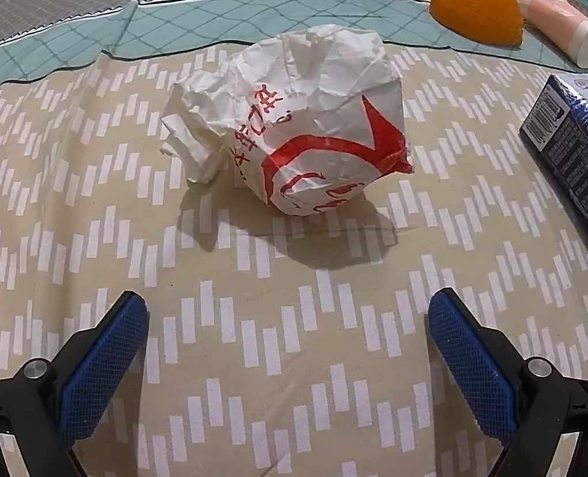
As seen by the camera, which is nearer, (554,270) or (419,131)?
(554,270)

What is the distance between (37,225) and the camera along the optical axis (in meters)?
0.128

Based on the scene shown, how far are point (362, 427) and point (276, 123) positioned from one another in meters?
0.103

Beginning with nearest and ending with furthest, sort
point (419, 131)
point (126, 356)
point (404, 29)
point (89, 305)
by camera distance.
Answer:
1. point (126, 356)
2. point (89, 305)
3. point (419, 131)
4. point (404, 29)

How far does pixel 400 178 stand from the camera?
14.8cm

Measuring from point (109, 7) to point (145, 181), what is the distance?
8.16 inches

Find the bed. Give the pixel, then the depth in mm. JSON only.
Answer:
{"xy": [12, 250], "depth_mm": 121}

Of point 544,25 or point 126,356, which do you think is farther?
point 544,25

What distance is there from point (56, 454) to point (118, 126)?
15.2 centimetres

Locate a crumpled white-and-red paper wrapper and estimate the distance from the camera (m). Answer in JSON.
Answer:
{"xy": [299, 136], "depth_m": 0.101}

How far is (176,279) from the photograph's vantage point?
124mm

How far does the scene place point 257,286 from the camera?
124 millimetres

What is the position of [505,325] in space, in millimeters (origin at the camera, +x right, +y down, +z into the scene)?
(84, 37, 120)

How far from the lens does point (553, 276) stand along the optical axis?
12.9cm

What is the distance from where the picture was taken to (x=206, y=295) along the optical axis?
0.400ft

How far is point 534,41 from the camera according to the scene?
23.4 centimetres

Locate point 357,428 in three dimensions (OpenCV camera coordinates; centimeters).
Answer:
(2.1, 6.4, 10.5)

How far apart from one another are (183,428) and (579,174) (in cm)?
20.2

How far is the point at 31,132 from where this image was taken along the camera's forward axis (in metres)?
0.150

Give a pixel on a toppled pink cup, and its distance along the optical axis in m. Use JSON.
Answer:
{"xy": [560, 23], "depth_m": 0.206}
